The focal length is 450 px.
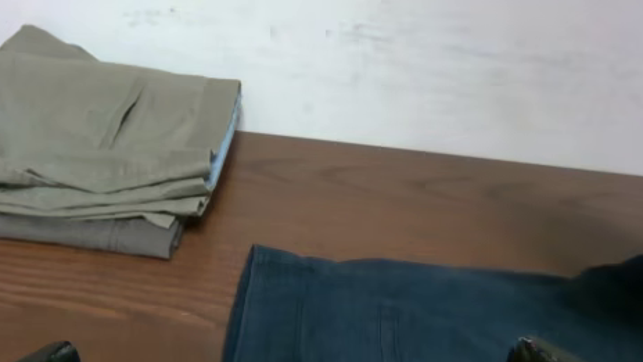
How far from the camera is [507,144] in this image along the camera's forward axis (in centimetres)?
62.5

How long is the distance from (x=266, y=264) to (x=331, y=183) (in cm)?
17.1

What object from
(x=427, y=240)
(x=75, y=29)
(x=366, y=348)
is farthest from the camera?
(x=75, y=29)

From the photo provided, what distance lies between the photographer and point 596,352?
33.8cm

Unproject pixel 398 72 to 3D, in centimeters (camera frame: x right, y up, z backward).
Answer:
(9.4, 13.3, -57.0)

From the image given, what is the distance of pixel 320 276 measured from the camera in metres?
0.367

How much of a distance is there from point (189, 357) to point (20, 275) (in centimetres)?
15.0

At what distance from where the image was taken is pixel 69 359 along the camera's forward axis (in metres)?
0.087

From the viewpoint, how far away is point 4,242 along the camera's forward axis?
34.6 centimetres

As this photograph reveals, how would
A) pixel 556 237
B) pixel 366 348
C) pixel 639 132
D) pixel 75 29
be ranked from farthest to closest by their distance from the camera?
pixel 639 132
pixel 75 29
pixel 556 237
pixel 366 348

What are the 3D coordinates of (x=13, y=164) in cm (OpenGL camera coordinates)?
(-27.2, 1.5, -38.0)

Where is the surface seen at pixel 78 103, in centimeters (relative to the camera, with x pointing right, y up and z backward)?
(-26.1, 8.3, -47.1)

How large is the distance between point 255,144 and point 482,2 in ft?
1.030

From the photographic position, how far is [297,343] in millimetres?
302

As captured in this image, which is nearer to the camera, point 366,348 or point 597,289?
point 366,348

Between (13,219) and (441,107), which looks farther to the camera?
(441,107)

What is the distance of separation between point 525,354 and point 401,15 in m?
0.503

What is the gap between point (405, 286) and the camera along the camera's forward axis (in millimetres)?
372

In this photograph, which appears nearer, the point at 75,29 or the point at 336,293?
the point at 336,293

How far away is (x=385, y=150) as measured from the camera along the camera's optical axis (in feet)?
2.028

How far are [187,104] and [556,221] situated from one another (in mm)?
436

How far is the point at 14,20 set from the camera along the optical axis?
0.523 metres

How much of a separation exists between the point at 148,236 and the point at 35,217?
0.094 meters
